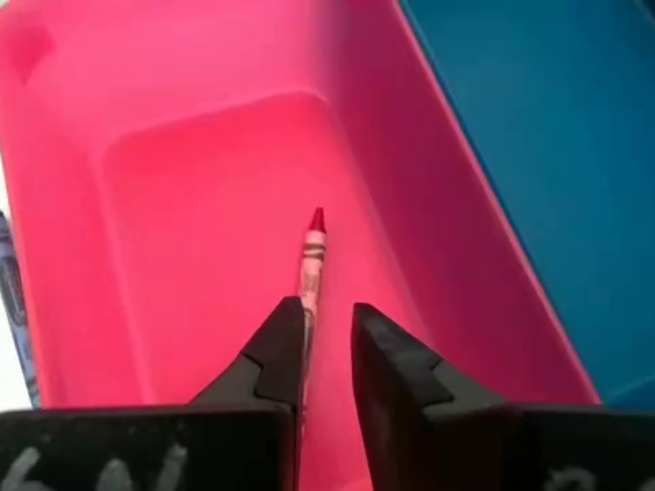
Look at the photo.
The lateral offset of the blue crayon at pixel column 7, row 292 from the gripper fingertips is 125 millimeters left.
Distance from the claw tips to the red crayon at pixel column 313, row 253 is estimated at 77 millimeters.
